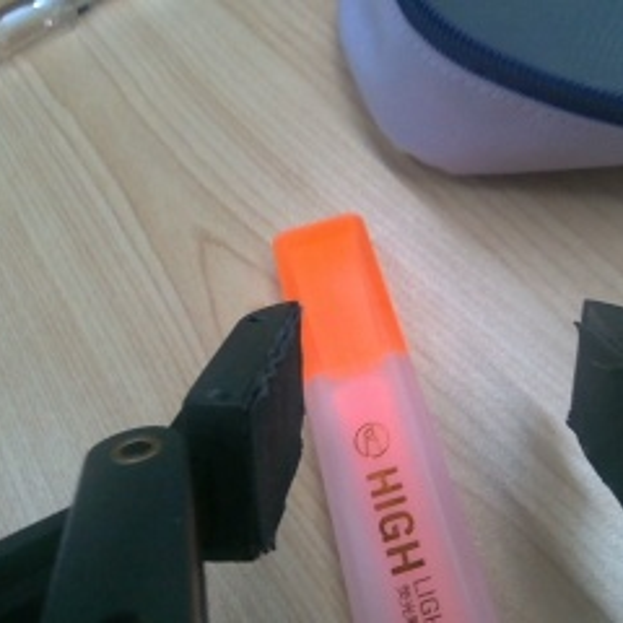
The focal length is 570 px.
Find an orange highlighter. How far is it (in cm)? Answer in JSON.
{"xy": [414, 572], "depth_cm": 9.8}
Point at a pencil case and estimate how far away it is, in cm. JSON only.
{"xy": [530, 84], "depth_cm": 11.9}
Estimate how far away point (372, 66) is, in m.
0.151
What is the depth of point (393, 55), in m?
0.139
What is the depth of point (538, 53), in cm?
16.3
